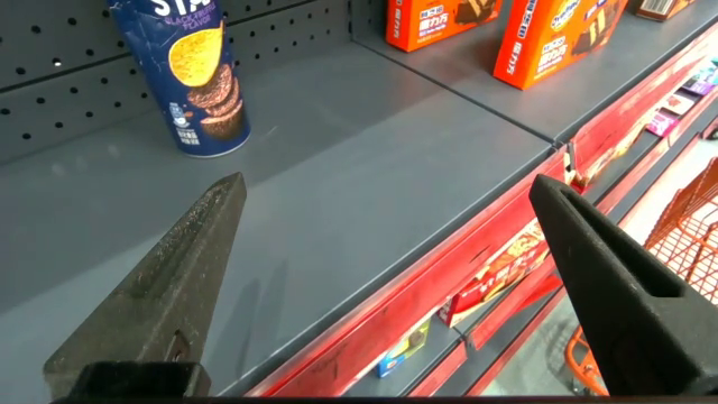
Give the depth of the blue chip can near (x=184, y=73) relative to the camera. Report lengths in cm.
That's 26.8 cm.

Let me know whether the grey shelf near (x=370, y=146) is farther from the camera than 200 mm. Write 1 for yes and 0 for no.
1

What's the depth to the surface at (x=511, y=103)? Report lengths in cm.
That's 36.6 cm.

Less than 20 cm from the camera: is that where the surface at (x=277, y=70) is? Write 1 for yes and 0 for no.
0

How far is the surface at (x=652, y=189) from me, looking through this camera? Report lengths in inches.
Approximately 57.1 in.

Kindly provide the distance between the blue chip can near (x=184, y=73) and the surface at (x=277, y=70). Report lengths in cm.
Around 16.1 cm.

